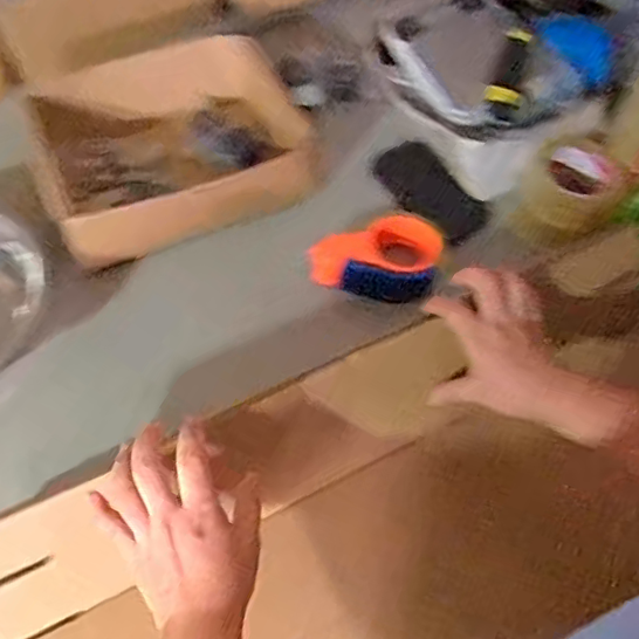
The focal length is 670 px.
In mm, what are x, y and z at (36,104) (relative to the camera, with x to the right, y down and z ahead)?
(-340, -258, 810)

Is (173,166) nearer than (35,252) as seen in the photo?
No

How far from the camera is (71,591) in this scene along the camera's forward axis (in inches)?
20.85

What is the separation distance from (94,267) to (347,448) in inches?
14.60

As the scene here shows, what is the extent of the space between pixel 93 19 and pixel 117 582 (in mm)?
891

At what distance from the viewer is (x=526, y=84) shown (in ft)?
2.956

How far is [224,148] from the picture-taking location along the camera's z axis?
87.7cm

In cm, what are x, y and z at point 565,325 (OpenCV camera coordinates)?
(24.5, 0.6, 66.9)

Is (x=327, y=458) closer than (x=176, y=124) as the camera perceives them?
Yes

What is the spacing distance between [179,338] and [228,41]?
15.45 inches

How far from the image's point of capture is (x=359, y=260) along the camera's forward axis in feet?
2.449

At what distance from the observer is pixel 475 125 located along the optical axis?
82.0 centimetres

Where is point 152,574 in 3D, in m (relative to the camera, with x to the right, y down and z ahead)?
(-0.114, 0.173, 0.459)

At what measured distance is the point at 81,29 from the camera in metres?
1.094

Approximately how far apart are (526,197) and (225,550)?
0.515 m

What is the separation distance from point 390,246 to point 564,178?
230 millimetres

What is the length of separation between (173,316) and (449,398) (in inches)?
13.65

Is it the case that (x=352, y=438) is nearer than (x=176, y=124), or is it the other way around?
(x=352, y=438)

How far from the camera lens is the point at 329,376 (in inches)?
22.87

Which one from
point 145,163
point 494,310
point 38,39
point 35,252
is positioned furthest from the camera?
point 38,39

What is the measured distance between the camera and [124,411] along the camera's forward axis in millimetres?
791

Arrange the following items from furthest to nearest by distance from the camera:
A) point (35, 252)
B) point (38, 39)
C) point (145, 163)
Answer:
point (38, 39) > point (145, 163) > point (35, 252)

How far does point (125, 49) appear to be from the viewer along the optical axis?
1.104 m
